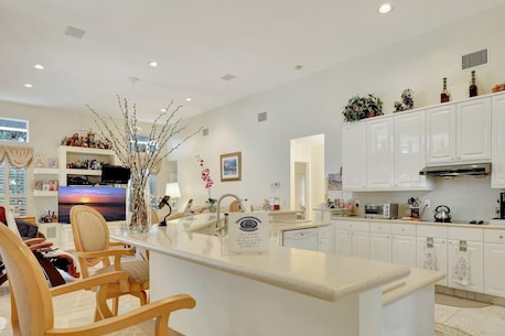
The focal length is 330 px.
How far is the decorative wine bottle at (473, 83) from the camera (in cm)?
405.5
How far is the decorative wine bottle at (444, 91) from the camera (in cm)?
424.6
